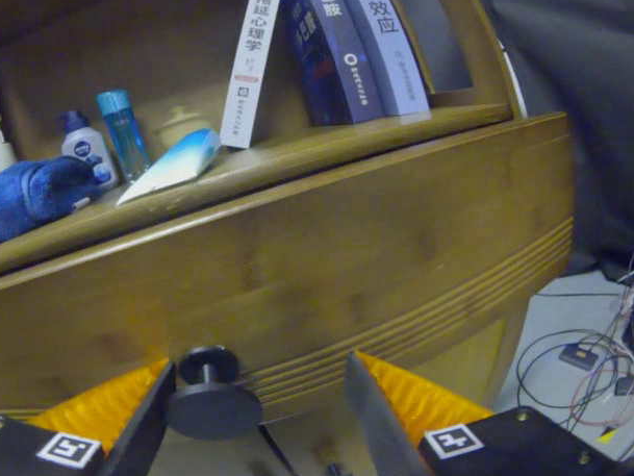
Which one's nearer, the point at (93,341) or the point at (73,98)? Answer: The point at (93,341)
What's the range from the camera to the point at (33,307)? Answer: 10.7 centimetres
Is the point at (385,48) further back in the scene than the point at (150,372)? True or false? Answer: True
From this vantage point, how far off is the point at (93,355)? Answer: 12.1 centimetres
